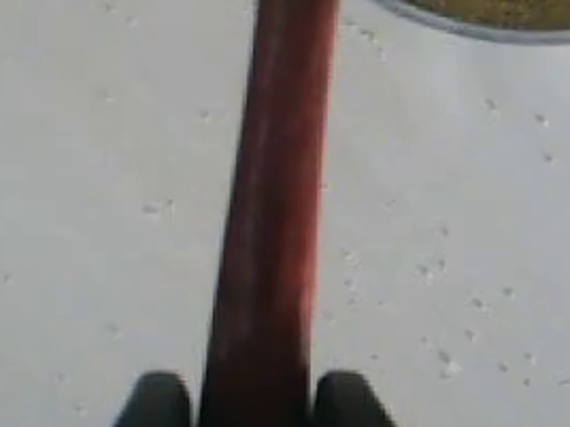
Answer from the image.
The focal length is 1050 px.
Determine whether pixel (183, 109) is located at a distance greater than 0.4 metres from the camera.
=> No
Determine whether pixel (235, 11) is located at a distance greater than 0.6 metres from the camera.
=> No
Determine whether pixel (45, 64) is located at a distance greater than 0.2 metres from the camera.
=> Yes
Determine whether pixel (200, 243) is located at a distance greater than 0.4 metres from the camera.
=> No
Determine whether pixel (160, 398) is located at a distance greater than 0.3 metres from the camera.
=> No
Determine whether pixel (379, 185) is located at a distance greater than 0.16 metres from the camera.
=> Yes
